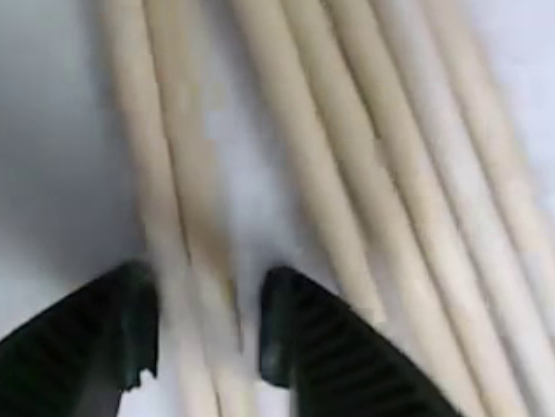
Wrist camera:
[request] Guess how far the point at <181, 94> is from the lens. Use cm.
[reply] 13 cm.
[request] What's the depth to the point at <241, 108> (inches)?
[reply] 6 in.
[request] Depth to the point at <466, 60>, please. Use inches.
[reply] 6 in.
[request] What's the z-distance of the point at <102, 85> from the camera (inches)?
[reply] 6 in.
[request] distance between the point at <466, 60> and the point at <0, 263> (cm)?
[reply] 10 cm.
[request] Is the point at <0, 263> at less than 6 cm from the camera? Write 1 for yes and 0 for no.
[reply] 0
